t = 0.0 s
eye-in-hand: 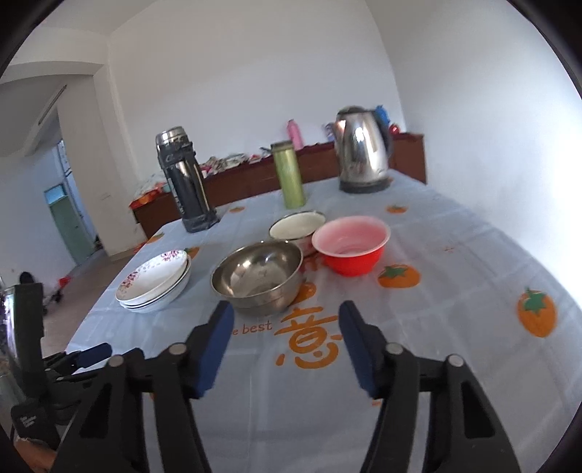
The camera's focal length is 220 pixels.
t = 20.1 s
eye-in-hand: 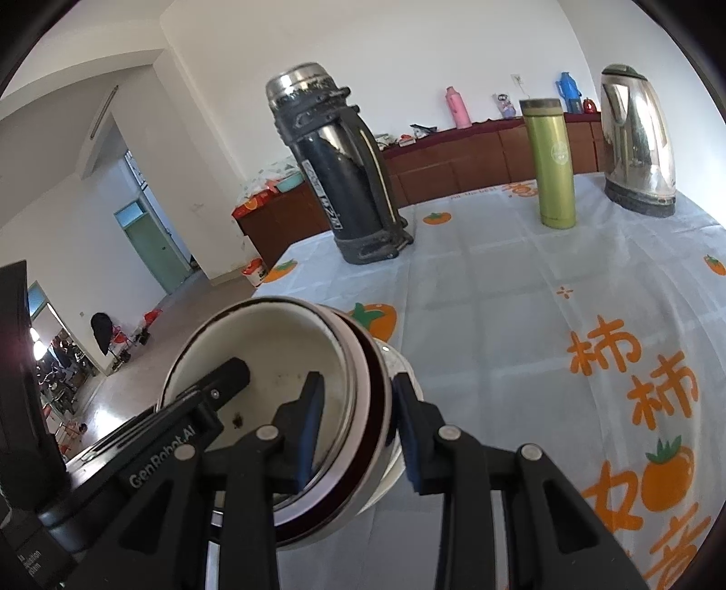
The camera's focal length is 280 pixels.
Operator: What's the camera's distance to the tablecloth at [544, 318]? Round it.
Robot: Approximately 0.2 m.
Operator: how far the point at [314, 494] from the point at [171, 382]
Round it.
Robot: Approximately 0.1 m.
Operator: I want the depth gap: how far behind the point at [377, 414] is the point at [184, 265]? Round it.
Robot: Approximately 5.4 m.
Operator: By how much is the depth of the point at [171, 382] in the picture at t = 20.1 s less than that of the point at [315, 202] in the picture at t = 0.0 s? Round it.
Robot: 0.5 m.
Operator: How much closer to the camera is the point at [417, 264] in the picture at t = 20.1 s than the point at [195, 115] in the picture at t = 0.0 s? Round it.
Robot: 1.9 m.
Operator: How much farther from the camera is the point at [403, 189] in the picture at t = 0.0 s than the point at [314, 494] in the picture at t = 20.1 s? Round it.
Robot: 0.5 m.
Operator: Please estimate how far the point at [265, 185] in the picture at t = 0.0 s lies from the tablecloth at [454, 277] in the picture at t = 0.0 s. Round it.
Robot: Approximately 2.2 m.
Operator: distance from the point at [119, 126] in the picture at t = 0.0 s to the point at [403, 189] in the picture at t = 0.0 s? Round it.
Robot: Approximately 3.5 m.
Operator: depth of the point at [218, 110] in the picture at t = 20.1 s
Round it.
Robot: Approximately 2.1 m.
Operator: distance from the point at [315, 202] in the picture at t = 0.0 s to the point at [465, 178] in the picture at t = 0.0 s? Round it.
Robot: Approximately 1.9 m.
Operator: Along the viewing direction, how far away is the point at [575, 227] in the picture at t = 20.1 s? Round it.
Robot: Approximately 0.3 m.
